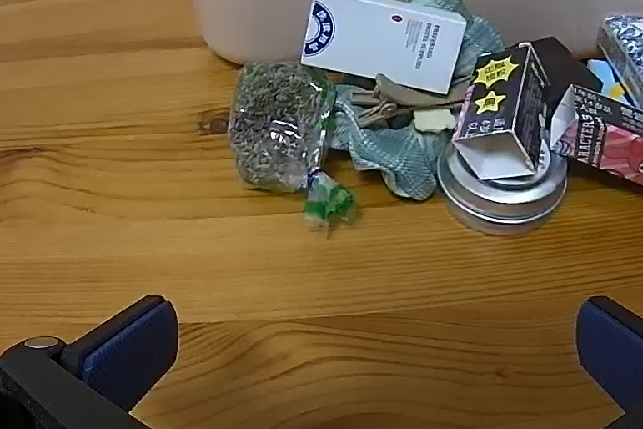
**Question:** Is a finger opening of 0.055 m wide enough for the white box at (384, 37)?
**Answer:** yes

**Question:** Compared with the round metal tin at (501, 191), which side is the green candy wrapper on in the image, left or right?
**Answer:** left

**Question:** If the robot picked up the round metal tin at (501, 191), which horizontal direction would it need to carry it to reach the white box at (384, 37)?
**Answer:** left

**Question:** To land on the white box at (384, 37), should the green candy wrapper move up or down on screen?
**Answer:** up

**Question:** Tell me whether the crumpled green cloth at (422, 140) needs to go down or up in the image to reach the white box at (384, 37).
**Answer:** up

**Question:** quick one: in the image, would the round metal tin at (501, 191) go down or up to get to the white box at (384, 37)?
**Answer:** up

